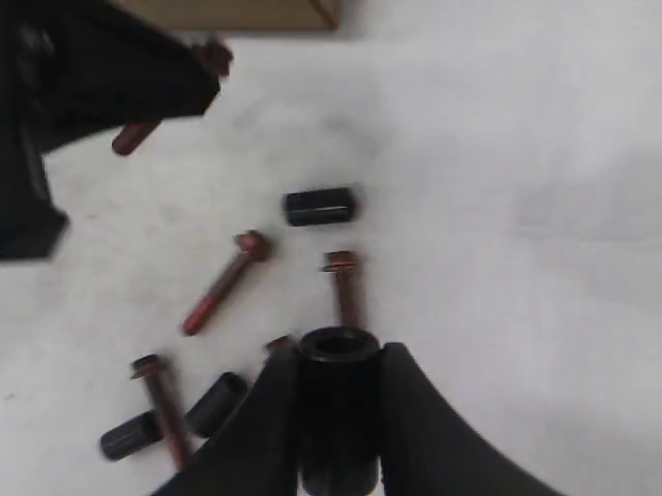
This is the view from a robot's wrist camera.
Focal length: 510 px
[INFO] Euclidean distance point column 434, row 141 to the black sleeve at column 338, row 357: 16 cm
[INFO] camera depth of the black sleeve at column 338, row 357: 10 cm
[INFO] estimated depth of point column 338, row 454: 10 cm
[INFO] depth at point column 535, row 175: 23 cm
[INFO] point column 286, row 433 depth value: 8 cm
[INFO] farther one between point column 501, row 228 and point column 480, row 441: point column 501, row 228
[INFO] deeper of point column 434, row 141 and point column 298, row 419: point column 434, row 141
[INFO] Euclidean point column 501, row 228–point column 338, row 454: 16 cm
